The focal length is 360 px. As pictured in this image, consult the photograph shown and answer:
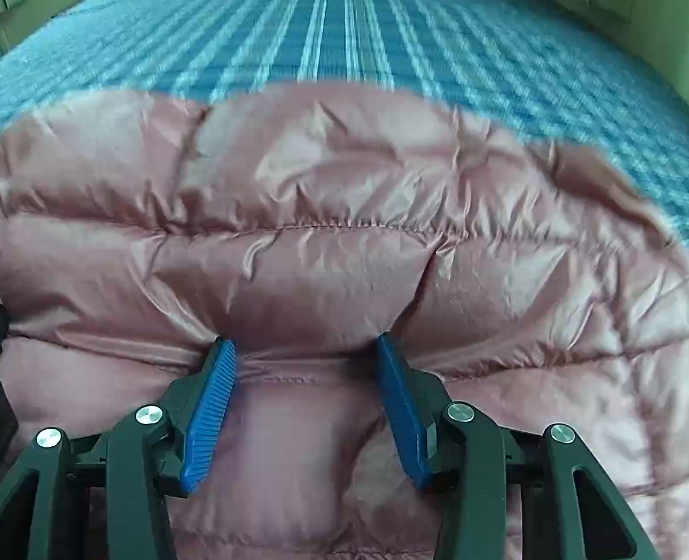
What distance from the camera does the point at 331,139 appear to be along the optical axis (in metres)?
0.133

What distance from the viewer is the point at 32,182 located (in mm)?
102

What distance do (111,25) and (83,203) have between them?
53.3 cm

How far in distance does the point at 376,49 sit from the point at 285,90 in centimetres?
20.3

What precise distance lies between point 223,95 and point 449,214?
0.205 m

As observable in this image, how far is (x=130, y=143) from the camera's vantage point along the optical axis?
118 millimetres

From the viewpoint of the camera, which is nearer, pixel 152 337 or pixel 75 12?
pixel 152 337

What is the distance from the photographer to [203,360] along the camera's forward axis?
4.18 inches

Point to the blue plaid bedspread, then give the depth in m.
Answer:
[348, 18], 0.334 m

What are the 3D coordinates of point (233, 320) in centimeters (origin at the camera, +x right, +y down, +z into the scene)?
(-3.5, 1.3, 10.9)

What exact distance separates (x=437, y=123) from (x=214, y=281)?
12.3cm

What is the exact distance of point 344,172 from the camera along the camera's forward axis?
12.6 centimetres

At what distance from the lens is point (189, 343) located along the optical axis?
0.106 meters

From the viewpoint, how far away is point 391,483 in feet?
0.290

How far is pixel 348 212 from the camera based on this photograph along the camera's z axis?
12.3cm

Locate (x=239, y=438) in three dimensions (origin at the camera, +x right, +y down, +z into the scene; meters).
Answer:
(-0.030, 0.048, 0.097)

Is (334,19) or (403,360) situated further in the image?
(334,19)

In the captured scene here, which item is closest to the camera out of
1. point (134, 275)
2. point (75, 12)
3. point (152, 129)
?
point (134, 275)
